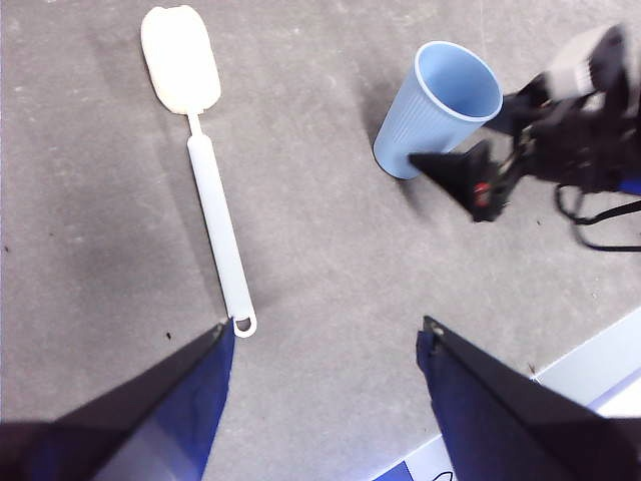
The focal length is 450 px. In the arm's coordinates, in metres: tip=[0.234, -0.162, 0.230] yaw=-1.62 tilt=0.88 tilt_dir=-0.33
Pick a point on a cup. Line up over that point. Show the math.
Cup: pixel (451, 94)
Spot straight below the gripper: (228, 416)
Error right in the image ~ 0.160 m
Error up in the image ~ 0.266 m
Image right, in the arm's axes = (cos(yaw), sin(yaw)) = (cos(-1.62), sin(-1.62)) = (-0.049, -0.999)
Image up, in the arm's axes = (-sin(yaw), cos(yaw)) = (0.999, -0.049)
Move = error right * image right + error up * image up = 0.160 * (-0.049, -0.999) + 0.266 * (0.999, -0.049) = (0.258, -0.173) m
New position = tip + move = (0.234, -0.162) + (0.258, -0.173) = (0.492, -0.335) m
Distance to move = sqrt(0.258**2 + (-0.173)**2) = 0.311 m
Lined up before moving (within 0.02 m)? 0.311 >= 0.02, so no
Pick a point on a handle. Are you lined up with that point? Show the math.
Handle: pixel (198, 144)
Spot straight below the gripper: (228, 416)
Error right in the image ~ -0.047 m
Error up in the image ~ 0.201 m
Image right, in the arm's axes = (cos(yaw), sin(yaw)) = (cos(-1.62), sin(-1.62)) = (-0.049, -0.999)
Image up, in the arm's axes = (-sin(yaw), cos(yaw)) = (0.999, -0.049)
Move = error right * image right + error up * image up = -0.047 * (-0.049, -0.999) + 0.201 * (0.999, -0.049) = (0.203, 0.037) m
New position = tip + move = (0.234, -0.162) + (0.203, 0.037) = (0.437, -0.125) m
Distance to move = sqrt(0.203**2 + 0.037**2) = 0.206 m
Lined up (within 0.02 m)? 0.206 >= 0.02, so no
